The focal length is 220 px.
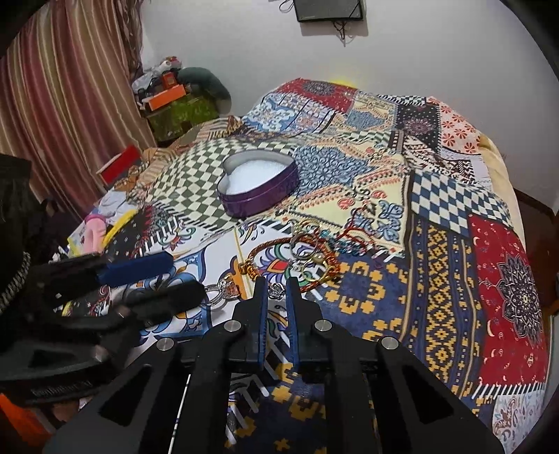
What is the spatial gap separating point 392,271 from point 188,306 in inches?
5.41

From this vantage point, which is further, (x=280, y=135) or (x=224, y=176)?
(x=280, y=135)

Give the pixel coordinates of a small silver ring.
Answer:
[276,290]

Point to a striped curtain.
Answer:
(70, 105)

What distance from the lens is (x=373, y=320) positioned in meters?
0.113

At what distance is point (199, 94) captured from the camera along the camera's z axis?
4.498ft

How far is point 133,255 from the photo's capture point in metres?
0.218

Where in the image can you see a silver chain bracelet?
(220,292)

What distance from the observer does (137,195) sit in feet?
2.292

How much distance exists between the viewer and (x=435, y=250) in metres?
0.162

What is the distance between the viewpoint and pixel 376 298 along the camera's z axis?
12.5 centimetres

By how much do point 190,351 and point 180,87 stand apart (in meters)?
1.662

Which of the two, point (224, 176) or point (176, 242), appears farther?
point (224, 176)

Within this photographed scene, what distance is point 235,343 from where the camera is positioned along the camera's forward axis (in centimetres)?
7.1

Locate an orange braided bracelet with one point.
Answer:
(276, 244)

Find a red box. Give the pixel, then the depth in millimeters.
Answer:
(121, 166), 975 millimeters

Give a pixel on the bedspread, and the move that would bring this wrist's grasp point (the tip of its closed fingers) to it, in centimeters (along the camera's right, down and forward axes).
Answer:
[437,279], offset (13.8, 0.5, 1.1)

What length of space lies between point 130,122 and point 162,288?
1.921 meters

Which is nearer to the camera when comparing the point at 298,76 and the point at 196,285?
the point at 196,285

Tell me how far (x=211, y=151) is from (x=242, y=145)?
0.183 feet

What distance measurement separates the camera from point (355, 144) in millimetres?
321

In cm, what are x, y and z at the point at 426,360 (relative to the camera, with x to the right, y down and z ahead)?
(9.3, 7.8, 8.7)

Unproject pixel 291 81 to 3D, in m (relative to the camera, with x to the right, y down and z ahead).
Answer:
(0.070, -0.540, 0.642)
